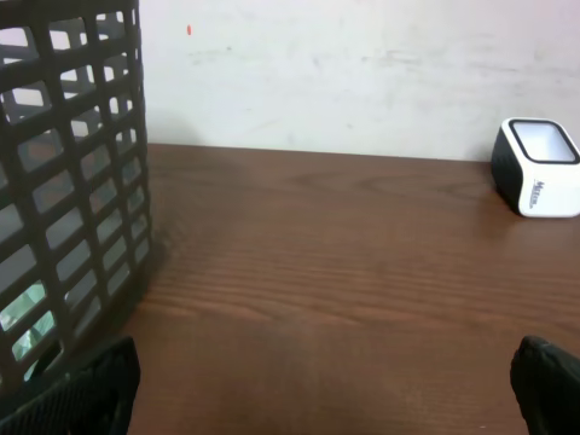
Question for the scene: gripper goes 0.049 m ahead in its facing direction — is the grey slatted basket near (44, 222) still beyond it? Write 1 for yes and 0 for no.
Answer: 1
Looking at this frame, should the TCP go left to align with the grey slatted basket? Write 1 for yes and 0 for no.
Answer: 1
